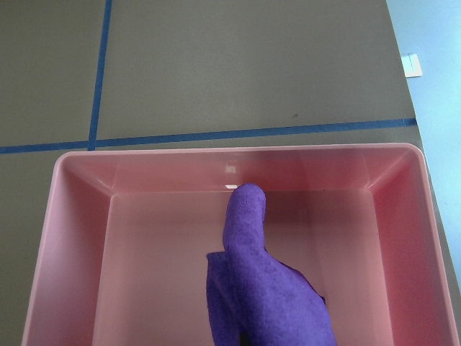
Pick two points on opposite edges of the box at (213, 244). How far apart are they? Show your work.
Physical span ≈ 32.9 cm
Endpoints: (40, 244), (439, 244)
Span in the image = 439 - 40 = 399 px
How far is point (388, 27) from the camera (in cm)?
45.1
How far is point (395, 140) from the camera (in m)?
0.397
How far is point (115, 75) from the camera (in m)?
0.460
